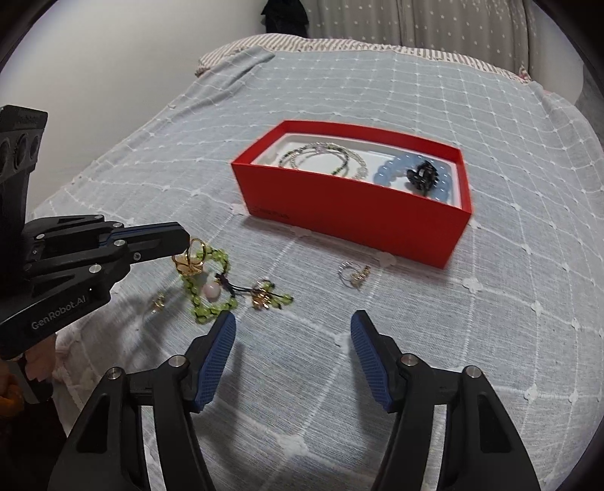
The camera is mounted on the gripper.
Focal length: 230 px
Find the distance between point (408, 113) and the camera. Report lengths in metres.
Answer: 0.386 metres
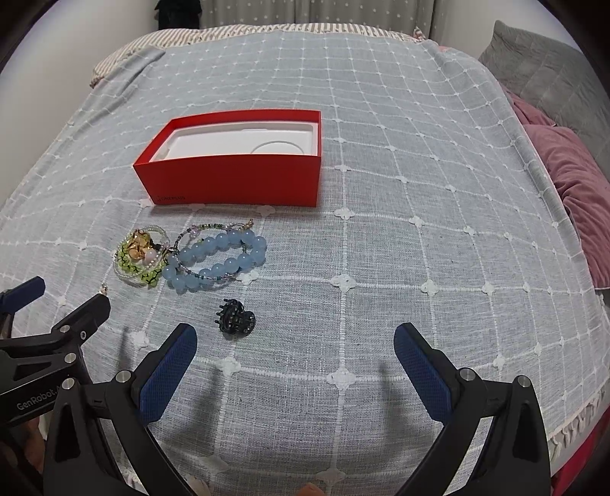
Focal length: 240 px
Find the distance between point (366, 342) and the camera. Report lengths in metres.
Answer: 0.158 metres
